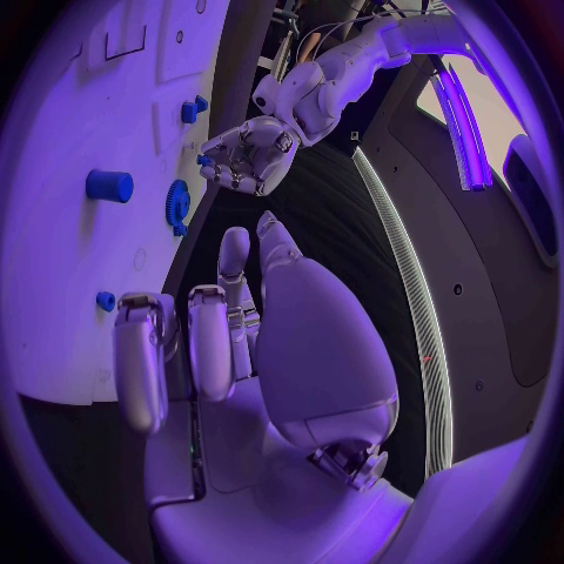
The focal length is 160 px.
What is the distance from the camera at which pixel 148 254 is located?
0.171 m

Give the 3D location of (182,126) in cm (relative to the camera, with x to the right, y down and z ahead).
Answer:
(-12.9, -16.9, 15.2)

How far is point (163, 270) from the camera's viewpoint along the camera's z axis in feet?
0.741

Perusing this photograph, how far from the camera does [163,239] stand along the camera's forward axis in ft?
0.675

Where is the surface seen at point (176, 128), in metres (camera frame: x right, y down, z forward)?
(-0.130, -0.158, 0.142)

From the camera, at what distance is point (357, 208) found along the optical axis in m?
1.803

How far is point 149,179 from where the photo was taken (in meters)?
0.133

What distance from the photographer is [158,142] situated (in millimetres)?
122

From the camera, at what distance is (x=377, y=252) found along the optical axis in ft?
5.326

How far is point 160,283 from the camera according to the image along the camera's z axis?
0.221 m

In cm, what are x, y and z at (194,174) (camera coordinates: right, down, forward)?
(-16.2, -16.7, 25.5)

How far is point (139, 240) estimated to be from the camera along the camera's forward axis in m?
0.143
